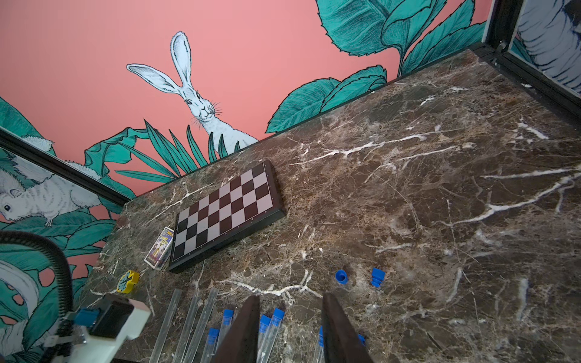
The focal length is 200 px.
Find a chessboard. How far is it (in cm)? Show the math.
Location: (243, 207)
Edge pixels: (171, 246), (277, 186)
Apparent size = √((277 − 171)² + (246 − 186)²) = 122 px
True size ≈ 28.1 cm
Depth = focal length × true size / apparent size = 200 × 28.1 / 122 = 46.1 cm
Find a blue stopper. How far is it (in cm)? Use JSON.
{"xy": [342, 277], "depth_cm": 29.2}
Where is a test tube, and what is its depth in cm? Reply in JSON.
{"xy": [265, 351], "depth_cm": 29.2}
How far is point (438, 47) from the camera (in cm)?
44.2
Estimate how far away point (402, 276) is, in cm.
26.8
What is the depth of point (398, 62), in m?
0.460
